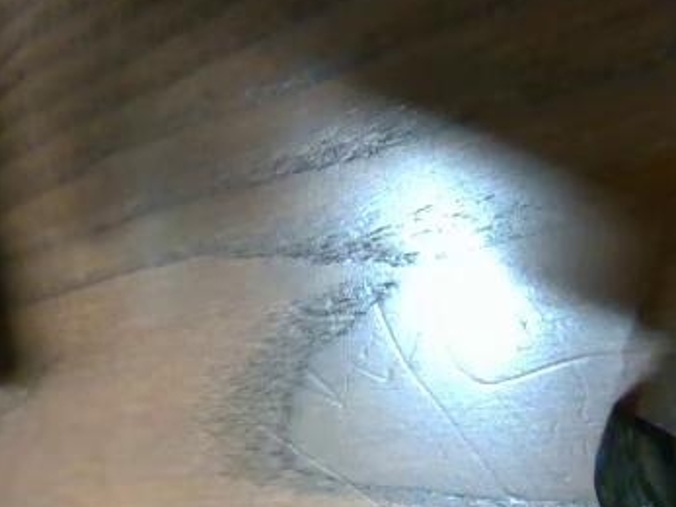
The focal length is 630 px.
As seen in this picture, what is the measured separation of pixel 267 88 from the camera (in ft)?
0.292

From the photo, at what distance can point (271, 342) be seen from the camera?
11.1cm

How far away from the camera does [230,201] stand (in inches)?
3.93

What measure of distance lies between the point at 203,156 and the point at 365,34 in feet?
0.104

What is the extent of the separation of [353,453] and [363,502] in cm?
1.3

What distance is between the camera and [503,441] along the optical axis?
0.107 m

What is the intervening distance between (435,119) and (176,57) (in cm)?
3.9

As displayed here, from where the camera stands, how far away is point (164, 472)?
5.49 inches

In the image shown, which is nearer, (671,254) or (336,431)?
(671,254)

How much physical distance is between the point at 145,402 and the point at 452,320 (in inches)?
2.71

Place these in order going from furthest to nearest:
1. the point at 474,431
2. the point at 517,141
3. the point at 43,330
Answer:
the point at 43,330
the point at 474,431
the point at 517,141

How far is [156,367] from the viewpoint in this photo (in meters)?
0.123

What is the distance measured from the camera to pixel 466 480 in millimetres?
113

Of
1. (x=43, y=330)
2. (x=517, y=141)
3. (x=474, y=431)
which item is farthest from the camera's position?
(x=43, y=330)

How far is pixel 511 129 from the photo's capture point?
0.083 meters

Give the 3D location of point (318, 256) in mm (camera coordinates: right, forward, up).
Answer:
(-3, 100, 0)

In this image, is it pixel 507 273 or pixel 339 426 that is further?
pixel 339 426

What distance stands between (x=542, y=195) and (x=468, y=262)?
0.046 feet

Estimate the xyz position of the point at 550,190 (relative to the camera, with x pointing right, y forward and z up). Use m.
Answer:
(0.027, 0.085, 0.008)

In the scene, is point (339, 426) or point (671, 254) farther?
point (339, 426)

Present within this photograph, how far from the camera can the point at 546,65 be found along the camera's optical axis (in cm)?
7.8

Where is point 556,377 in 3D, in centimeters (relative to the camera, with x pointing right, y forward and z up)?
(3.2, 9.8, -1.8)

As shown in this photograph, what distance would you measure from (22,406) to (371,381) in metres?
0.090
